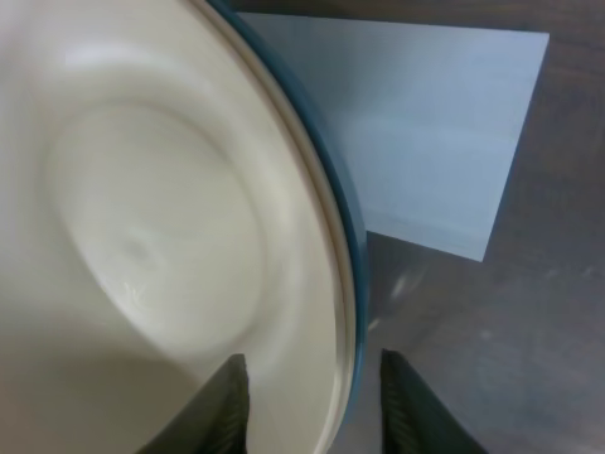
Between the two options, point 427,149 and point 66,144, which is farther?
point 66,144

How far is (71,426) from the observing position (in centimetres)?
18.6

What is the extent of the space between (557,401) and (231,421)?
12.7cm

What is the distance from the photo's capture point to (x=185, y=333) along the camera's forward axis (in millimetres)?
190

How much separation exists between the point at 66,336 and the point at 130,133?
0.11 m

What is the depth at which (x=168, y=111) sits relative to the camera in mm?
156

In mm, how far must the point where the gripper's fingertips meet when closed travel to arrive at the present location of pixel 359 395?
102

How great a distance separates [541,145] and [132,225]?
16.3 centimetres

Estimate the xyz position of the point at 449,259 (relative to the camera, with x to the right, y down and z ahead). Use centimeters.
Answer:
(5.3, 1.2, 14.7)

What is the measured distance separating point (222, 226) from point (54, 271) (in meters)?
0.10

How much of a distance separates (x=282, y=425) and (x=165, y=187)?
0.338ft

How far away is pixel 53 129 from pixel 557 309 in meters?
0.21

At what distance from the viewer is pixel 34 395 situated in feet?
0.63

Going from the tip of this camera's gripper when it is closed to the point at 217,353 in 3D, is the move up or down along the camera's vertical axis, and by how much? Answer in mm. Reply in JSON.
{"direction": "down", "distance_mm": 22}

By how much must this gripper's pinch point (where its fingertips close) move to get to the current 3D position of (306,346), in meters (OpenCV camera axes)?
(0.001, 0.006, 0.045)

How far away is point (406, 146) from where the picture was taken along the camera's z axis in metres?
0.14

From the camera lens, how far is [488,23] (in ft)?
0.39

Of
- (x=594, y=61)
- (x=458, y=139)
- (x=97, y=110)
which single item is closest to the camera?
(x=594, y=61)

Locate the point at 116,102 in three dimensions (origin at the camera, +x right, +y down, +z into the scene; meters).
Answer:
(-0.075, -0.050, 0.164)

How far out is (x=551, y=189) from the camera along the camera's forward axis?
0.411 feet

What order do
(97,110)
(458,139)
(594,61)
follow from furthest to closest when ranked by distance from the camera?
(97,110)
(458,139)
(594,61)

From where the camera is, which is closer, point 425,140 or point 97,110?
point 425,140

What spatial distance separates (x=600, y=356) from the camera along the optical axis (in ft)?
0.44

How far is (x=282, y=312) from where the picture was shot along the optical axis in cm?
15.4

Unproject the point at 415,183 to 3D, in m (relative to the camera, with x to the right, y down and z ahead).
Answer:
(0.040, -0.015, 0.143)

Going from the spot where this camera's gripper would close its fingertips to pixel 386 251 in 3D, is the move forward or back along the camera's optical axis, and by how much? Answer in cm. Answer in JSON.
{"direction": "forward", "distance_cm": 6.1}

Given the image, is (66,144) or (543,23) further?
(66,144)
